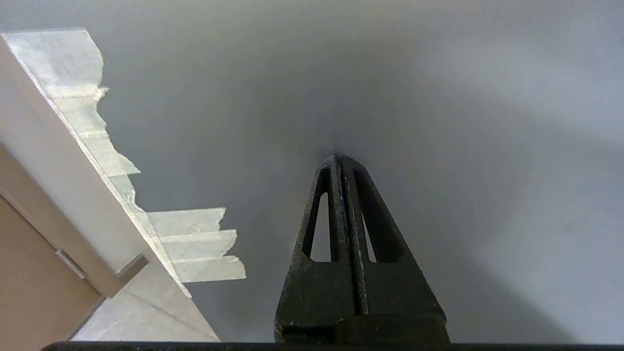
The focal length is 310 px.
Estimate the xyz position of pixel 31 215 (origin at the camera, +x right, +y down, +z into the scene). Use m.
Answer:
(-0.962, 0.131, 1.067)

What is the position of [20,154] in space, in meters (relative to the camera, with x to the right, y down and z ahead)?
(-0.953, -0.071, 1.017)

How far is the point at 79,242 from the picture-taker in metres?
1.22

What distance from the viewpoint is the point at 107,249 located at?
4.342ft

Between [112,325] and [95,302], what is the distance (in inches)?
5.68

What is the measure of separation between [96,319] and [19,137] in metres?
0.78

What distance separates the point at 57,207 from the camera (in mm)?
1133

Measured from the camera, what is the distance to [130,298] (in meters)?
1.37

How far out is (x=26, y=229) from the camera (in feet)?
3.52

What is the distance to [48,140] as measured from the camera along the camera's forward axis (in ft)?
3.52

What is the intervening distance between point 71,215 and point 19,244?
0.17 metres

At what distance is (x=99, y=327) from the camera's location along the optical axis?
127.9 cm

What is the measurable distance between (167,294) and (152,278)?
0.444ft

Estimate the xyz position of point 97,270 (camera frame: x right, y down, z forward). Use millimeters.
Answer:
(-902, 388, 1303)

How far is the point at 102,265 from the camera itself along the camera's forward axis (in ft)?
4.32

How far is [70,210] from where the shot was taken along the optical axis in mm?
1175

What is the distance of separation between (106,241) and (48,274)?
8.45 inches
